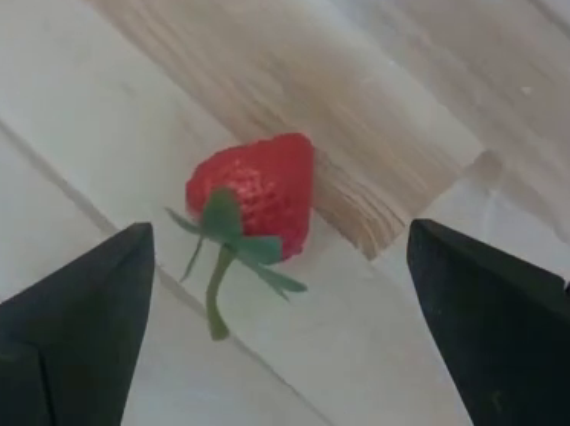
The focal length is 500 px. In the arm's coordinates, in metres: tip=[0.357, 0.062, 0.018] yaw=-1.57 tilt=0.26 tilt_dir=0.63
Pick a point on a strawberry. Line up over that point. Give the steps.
Strawberry: at (252, 196)
Going straight down, the gripper lands at: (285, 229)
Gap right in the picture ≈ -0.008 m
Gap up in the picture ≈ 0.009 m
Picture right, in the arm's axes = (cos(yaw), sin(yaw)) = (cos(-1.57), sin(-1.57)) = (0.001, -1.000)
Picture up, in the arm's axes = (-sin(yaw), cos(yaw)) = (1.000, 0.001)
Move = gap right × picture right + gap up × picture up = -0.008 × (0.001, -1.000) + 0.009 × (1.000, 0.001) = (0.009, 0.008) m
Target = tip + move = (0.357, 0.062) + (0.009, 0.008) = (0.366, 0.070) m
Distance to move = √(0.009² + 0.008²) = 0.012 m
Already lined up (within 0.02 m)? 0.012 < 0.02, so yes
